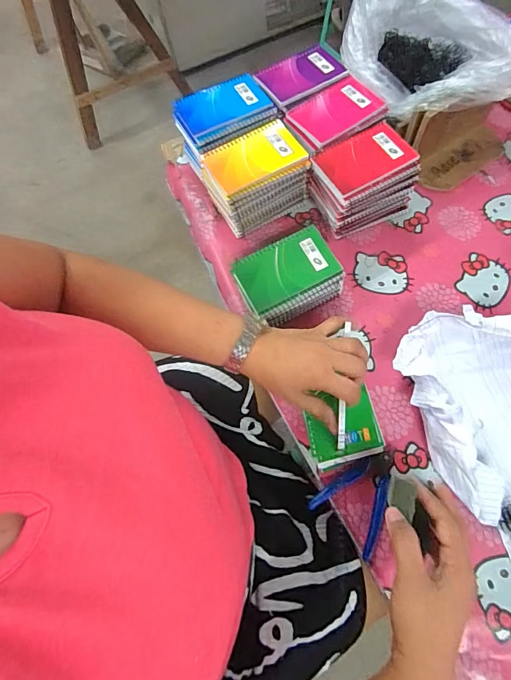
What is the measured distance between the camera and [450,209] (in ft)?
1.94

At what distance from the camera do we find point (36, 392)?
9.70 inches

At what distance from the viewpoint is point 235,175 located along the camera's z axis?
0.51 m

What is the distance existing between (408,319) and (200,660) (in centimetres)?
44.5

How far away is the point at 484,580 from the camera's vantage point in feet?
1.52

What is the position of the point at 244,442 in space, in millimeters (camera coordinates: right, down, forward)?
(-11, 135, 585)

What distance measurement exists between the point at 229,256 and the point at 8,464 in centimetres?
45.6

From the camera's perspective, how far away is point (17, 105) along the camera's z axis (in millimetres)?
1646

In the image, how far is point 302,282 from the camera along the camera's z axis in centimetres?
51.7

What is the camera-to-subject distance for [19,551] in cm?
21.1

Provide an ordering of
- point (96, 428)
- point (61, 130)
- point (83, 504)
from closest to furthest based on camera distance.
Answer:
point (83, 504) < point (96, 428) < point (61, 130)

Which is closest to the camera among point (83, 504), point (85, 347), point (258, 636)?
point (83, 504)

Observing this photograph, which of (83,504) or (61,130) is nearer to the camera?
(83,504)

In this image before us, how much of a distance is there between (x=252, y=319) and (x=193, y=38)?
168.9 cm

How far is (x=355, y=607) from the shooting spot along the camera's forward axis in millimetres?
520

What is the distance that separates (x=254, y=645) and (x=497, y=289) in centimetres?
53.9

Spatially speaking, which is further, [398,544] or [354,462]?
[354,462]

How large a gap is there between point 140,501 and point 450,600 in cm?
26.3

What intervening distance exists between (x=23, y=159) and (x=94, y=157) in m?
0.27

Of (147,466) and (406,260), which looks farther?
(406,260)

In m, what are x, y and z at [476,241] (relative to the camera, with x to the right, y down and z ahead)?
(0.353, -0.160, 0.573)

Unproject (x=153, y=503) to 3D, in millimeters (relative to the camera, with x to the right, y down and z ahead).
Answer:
(-60, 95, 266)

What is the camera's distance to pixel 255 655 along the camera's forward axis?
0.48 meters
